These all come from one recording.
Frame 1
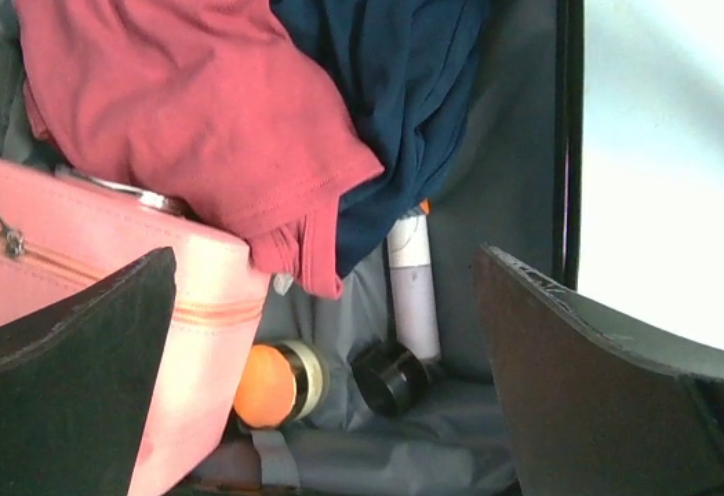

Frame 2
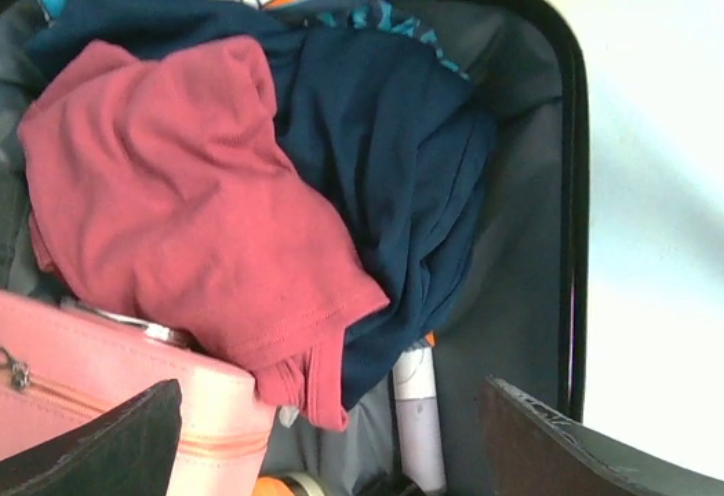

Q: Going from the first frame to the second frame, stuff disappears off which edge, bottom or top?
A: Bottom.
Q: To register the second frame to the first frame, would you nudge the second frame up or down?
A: Up.
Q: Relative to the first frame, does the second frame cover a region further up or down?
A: Up.
